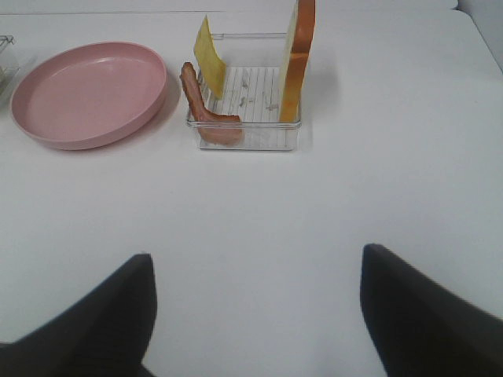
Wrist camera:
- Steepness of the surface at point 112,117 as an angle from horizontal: 1 deg
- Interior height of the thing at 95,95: 2.4 centimeters
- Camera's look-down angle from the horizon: 52 deg
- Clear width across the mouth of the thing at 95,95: 19.7 centimeters
